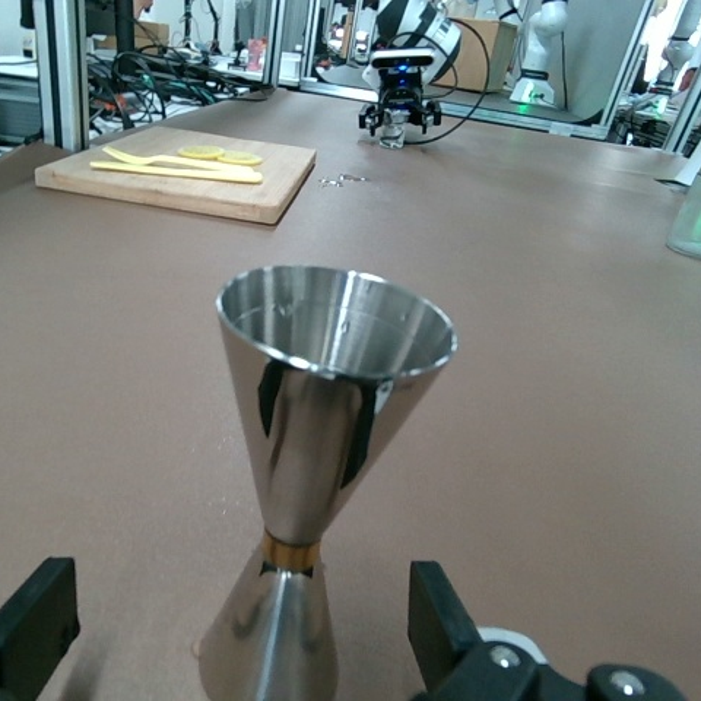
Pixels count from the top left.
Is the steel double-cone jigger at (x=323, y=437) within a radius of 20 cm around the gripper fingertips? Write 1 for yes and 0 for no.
1
